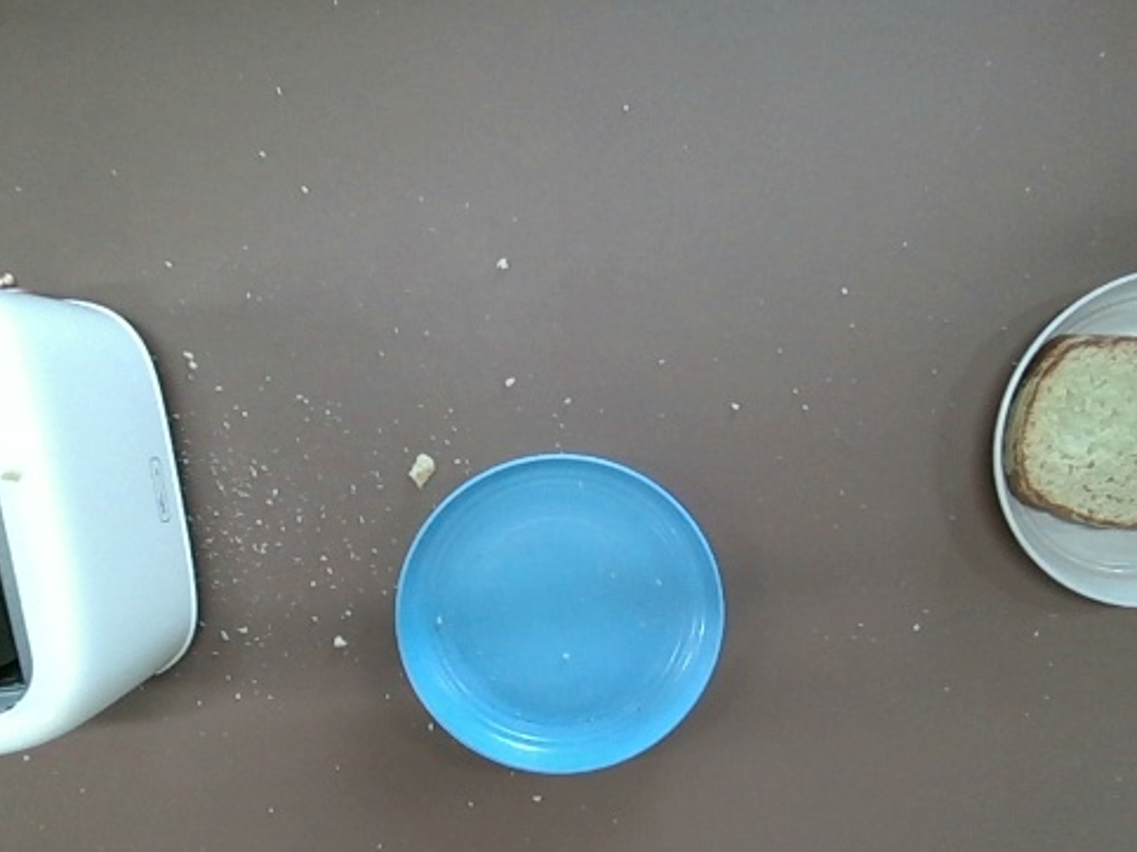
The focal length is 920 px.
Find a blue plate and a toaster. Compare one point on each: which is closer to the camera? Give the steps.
Blue plate: pixel (563, 587), depth ~ 56.4 cm
Toaster: pixel (8, 410), depth ~ 40.1 cm
Comparison: 40.1 < 56.4
Closer: toaster
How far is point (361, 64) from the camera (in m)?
0.523
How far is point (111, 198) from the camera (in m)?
0.537
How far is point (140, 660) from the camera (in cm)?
48.6
